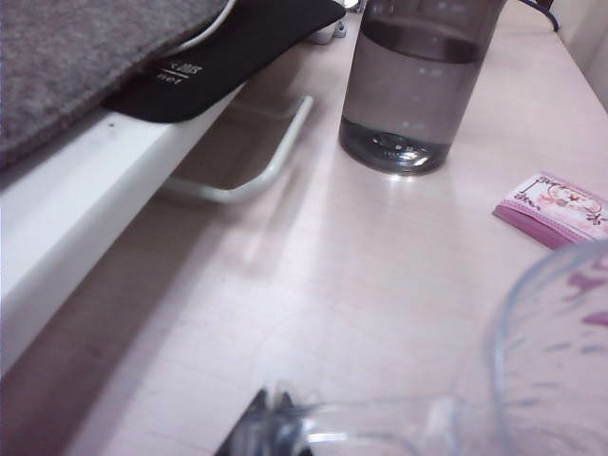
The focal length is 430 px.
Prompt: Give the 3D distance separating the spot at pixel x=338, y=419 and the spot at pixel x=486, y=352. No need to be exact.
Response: about 7 cm

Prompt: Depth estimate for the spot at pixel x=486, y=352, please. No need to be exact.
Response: about 17 cm

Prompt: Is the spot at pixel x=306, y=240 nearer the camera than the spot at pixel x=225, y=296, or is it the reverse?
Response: the spot at pixel x=225, y=296

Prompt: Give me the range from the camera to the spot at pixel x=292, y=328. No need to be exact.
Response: about 17 cm

